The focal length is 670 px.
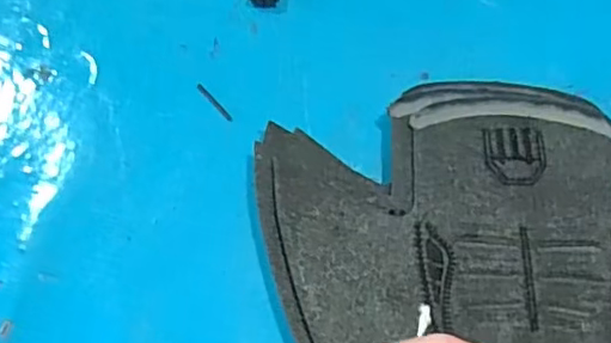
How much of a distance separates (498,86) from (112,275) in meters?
0.192

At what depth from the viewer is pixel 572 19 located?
1.083ft

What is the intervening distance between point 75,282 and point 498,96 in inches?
8.03

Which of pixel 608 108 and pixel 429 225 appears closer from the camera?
pixel 429 225

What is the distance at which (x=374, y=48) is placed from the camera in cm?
32.5

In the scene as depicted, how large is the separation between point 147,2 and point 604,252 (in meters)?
0.237

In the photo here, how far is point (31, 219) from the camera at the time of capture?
297mm

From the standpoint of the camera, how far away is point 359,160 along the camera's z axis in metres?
0.303

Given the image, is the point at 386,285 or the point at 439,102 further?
the point at 439,102

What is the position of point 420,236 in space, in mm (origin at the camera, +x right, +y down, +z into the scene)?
(48, 27, 282)

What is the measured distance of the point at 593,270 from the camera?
278mm

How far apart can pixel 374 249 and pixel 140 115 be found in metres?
0.123

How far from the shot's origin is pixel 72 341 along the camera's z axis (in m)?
0.285

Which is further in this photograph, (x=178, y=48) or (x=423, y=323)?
(x=178, y=48)

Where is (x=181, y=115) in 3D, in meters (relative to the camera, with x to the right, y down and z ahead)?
(-0.057, -0.026, 0.309)

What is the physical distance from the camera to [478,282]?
276 millimetres

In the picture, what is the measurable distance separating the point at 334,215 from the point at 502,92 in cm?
9.8

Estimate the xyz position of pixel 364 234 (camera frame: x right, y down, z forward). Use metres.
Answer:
(0.024, 0.026, 0.281)

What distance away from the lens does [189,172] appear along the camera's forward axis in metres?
0.303

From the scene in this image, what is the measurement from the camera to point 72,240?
0.965 feet
